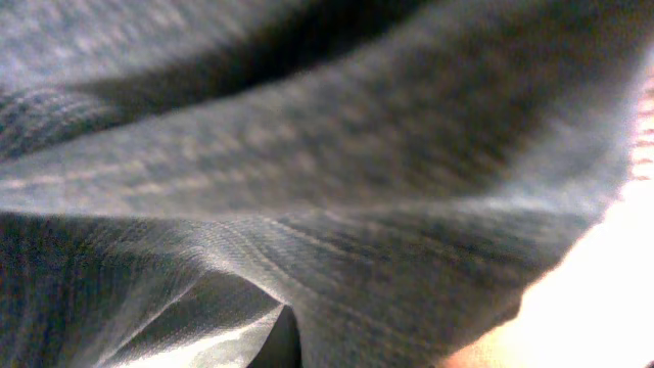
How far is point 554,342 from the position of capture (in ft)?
0.351

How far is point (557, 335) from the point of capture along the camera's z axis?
10.6 cm

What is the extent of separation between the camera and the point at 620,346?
3.96 inches

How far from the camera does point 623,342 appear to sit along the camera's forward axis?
100mm
